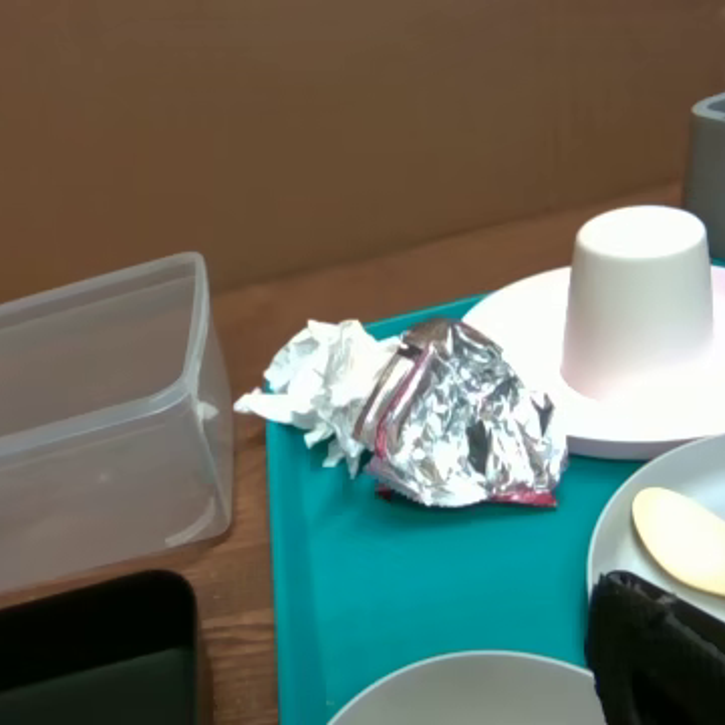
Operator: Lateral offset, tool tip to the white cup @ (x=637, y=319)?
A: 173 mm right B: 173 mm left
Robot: A
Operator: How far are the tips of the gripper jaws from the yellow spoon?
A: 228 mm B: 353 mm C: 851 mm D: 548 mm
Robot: A
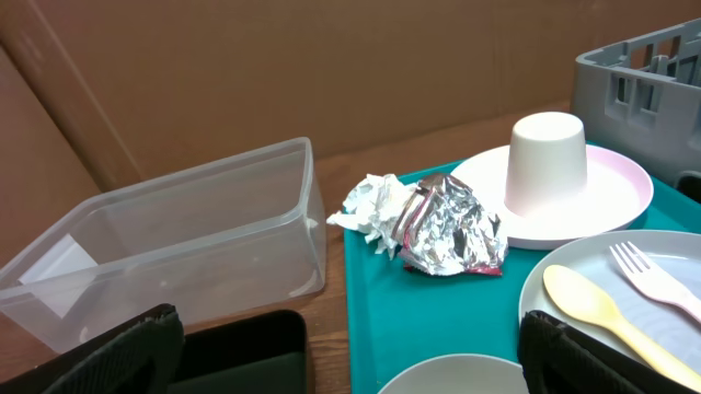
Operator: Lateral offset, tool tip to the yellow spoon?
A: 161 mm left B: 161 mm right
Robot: B
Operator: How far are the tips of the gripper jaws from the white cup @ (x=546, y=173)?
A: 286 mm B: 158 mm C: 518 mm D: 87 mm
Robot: A
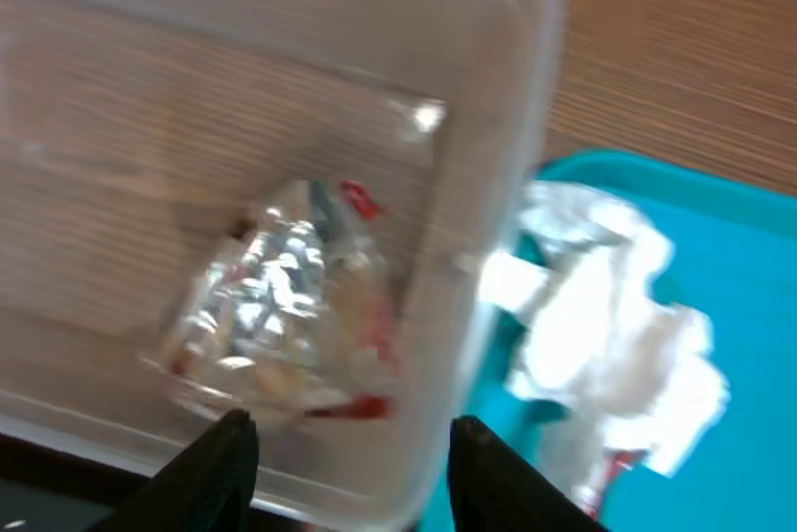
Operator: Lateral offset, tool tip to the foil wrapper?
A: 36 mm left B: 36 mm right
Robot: A
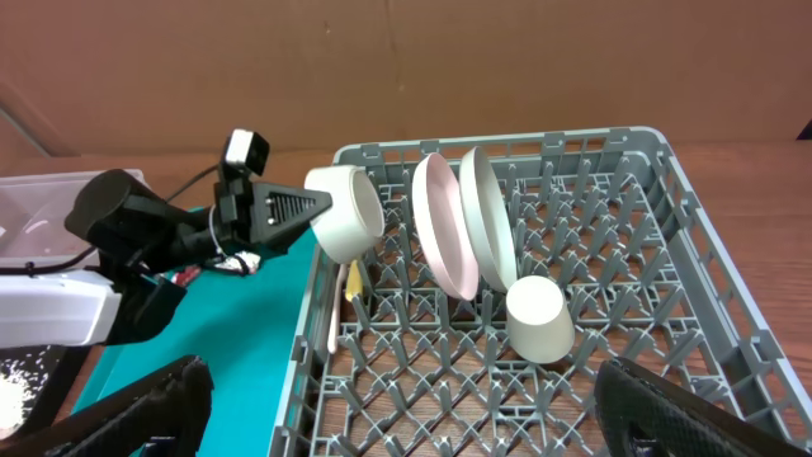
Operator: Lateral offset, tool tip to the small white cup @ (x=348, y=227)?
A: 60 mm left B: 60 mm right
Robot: A
